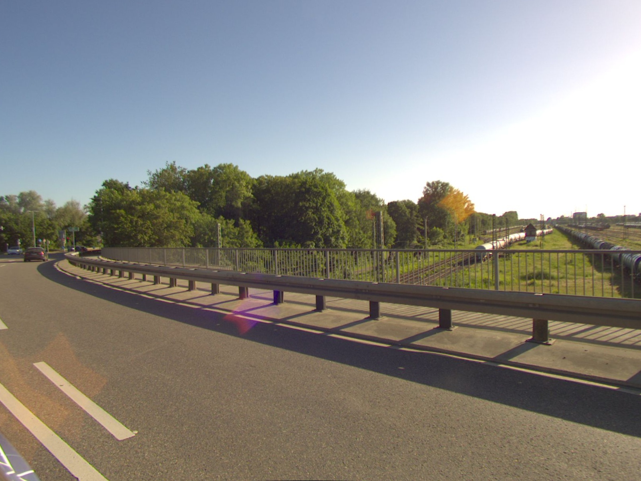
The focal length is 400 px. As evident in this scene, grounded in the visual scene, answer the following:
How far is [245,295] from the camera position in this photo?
383 inches

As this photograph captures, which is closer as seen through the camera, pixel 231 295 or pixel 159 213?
pixel 231 295

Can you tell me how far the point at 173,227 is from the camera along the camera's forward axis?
56914mm

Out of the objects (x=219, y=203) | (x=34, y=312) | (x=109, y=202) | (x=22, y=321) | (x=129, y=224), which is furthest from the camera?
(x=219, y=203)

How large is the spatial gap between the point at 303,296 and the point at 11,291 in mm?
11269

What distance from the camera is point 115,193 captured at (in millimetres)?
61504

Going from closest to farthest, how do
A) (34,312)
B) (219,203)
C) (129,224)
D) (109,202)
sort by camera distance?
(34,312) → (129,224) → (109,202) → (219,203)

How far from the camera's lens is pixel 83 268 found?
22.4m

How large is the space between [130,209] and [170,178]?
50.5 feet

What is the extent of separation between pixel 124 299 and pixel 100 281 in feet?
19.6

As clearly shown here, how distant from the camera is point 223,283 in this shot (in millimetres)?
9777

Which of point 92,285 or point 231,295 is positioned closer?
point 231,295

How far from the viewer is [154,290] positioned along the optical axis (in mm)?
12382

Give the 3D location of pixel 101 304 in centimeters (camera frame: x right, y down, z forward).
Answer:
(-570, 162, 1026)

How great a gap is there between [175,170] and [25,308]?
2757 inches

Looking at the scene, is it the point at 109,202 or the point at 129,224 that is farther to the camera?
the point at 109,202

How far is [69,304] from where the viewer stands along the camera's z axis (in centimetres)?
1016

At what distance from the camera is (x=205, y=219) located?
216 ft

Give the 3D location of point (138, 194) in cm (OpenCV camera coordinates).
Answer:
(-2866, -707, 6200)

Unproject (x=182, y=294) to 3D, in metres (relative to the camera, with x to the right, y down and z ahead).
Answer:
(-3.93, 1.50, 11.25)

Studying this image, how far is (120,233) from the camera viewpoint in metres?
51.9

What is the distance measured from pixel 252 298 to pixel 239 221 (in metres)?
68.8

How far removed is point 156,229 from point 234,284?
51.1m
